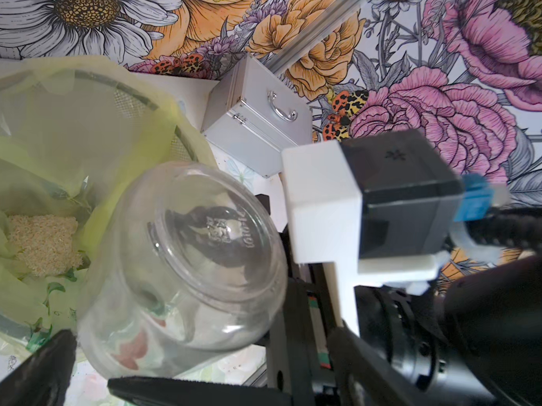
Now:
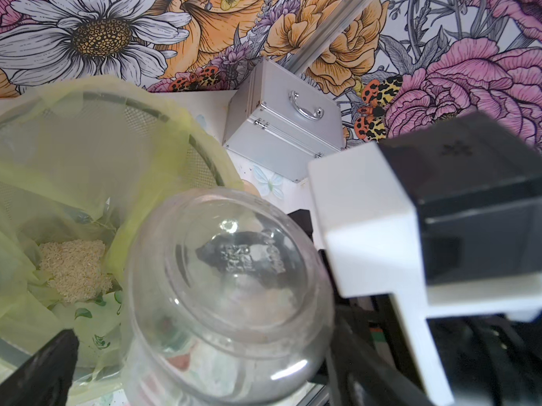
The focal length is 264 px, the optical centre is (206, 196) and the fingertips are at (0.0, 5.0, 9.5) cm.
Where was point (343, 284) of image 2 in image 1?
[299, 252]
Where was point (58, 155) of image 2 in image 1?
[43, 130]
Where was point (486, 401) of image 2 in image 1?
[386, 355]
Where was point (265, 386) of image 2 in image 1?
[226, 336]
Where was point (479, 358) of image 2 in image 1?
[382, 324]
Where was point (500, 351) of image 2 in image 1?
[397, 319]
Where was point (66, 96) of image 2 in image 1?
[58, 72]
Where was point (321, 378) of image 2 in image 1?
[264, 341]
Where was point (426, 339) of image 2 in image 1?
[351, 301]
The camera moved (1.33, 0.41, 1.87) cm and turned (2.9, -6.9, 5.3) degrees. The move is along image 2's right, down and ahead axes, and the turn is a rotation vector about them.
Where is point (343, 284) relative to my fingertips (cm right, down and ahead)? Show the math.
Match in image 1: (299, 252)
Lens distortion: small, but non-square pixels can throw off triangulation
Depth ≈ 7.8 cm
Right of the camera ≈ 4.1 cm
Down from the camera ≈ 2.4 cm
Offset = (right, down, depth) - fingertips = (4.1, 2.4, 7.8) - (0.0, 5.0, 9.5) = (4.1, -2.6, -1.7) cm
Would the fingertips close on that exact spot? no
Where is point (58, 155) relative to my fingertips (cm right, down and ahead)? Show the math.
Match in image 1: (43, 130)
Lens distortion: small
Corrected for the turn = (43, 130) rotated by (-2.9, 6.9, -5.3) degrees = (81, 160)
Shift in x = 81 - 58 = 23 px
Pixels from centre = 81 - 206 = -125 px
Depth = (focal length * move right - pixels from centre * move ahead) / shift = (264 * 1.33 - (-125) * 1.87) / 23 = (351.12 - (-233.75)) / 23 = 584.87 / 23 = 25.4 cm
Right of the camera ≈ -14.3 cm
Down from the camera ≈ -3.7 cm
Offset = (right, down, depth) - fingertips = (-14.3, -3.7, 25.4) - (0.0, 5.0, 9.5) = (-14.3, -8.7, 15.9) cm
Would the fingertips close on that exact spot? no
